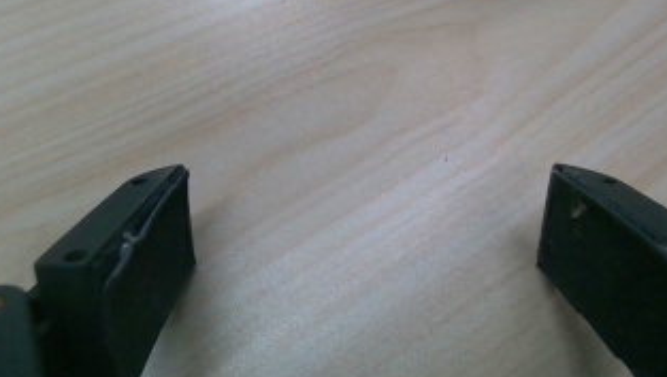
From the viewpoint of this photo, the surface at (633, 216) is 71 mm away.
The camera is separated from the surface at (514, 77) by 129 mm.
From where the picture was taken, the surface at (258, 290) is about 102 mm away.
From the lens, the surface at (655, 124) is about 124 mm away.
